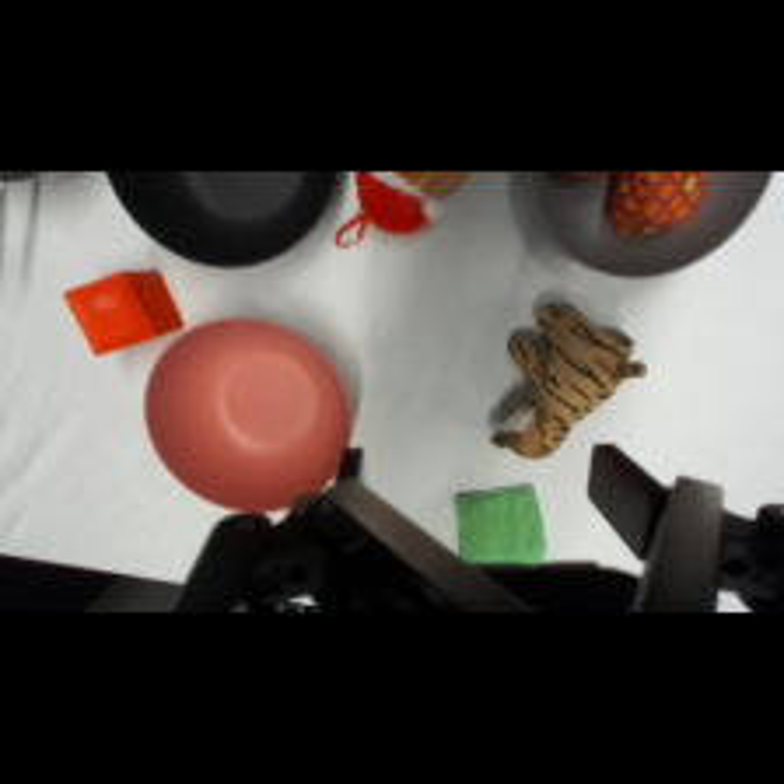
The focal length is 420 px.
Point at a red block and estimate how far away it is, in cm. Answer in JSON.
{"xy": [124, 309], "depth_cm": 34.4}
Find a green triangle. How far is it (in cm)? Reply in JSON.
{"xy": [502, 523], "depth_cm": 41.0}
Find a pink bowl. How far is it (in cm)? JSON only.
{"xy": [246, 414], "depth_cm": 41.3}
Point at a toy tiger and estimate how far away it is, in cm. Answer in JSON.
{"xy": [565, 376], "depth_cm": 33.7}
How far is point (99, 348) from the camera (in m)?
0.353
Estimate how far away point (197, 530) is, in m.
0.454
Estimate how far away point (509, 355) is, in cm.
39.7
